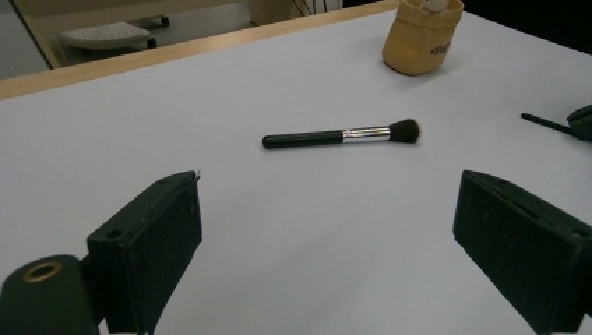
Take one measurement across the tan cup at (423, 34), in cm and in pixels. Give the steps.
Actual size ≈ 7.3 cm
Edges: (393, 23), (449, 44)
Size in the image = sqrt((449 - 393)^2 + (44 - 23)^2) = 60 px
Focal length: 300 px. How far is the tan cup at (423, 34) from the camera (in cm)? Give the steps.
Depth = focal length * actual size / size in the image = 300 * 7.3 / 60 = 36.5 cm
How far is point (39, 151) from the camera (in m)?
0.266
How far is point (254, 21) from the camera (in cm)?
205.8
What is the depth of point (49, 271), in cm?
6.1
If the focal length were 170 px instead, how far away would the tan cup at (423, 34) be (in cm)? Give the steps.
Depth = focal length * actual size / size in the image = 170 * 7.3 / 60 = 20.7 cm
